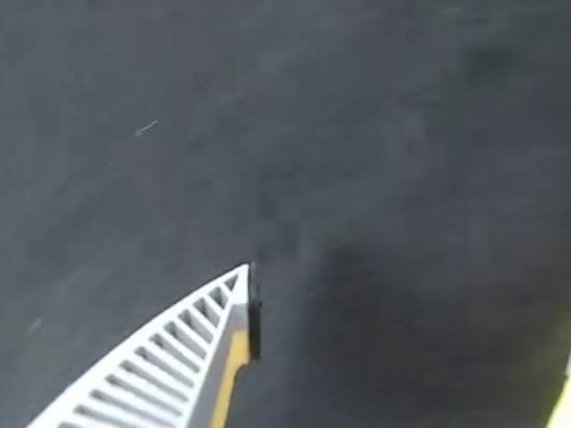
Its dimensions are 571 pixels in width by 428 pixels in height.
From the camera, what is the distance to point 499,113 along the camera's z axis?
133 millimetres

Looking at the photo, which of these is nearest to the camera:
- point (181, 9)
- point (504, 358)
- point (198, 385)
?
point (198, 385)

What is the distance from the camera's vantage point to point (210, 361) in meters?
0.099

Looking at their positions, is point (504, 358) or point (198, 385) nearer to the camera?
point (198, 385)

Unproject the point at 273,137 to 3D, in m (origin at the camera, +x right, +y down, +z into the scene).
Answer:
(-0.003, -0.019, 0.144)

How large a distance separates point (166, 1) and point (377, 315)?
9.5 centimetres

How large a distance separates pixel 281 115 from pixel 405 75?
31mm

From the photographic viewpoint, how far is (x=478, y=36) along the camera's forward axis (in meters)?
0.135

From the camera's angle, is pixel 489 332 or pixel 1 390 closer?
pixel 489 332

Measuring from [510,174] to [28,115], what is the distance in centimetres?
12.3

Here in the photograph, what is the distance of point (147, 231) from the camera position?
0.150 metres

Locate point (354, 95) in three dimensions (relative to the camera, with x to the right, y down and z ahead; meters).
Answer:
(0.016, -0.028, 0.140)

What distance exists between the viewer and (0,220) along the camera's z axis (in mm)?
160

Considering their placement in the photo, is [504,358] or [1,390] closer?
[504,358]

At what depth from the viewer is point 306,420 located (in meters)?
0.138

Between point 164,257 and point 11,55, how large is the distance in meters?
0.071

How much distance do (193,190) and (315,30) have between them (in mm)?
49

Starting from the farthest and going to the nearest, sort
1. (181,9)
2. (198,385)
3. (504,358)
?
(181,9) > (504,358) > (198,385)

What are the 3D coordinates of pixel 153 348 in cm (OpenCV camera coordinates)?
(-2.2, 2.3, 10.2)

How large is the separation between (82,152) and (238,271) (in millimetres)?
62

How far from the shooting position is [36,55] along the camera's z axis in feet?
0.528

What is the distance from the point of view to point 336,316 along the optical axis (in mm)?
138

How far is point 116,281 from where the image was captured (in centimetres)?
15.1
